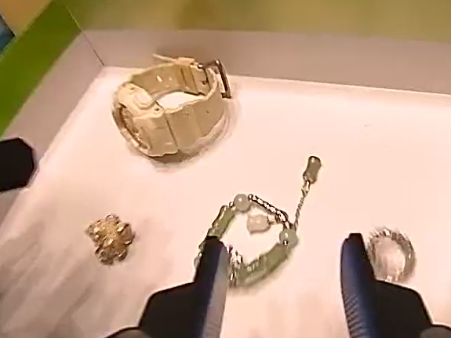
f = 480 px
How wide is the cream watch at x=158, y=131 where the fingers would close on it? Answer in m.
roughly 0.062 m

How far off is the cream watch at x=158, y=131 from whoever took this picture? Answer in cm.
roughly 24.7 cm

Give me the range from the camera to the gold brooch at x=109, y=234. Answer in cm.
roughly 23.1 cm

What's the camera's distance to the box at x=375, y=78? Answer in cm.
roughly 25.9 cm

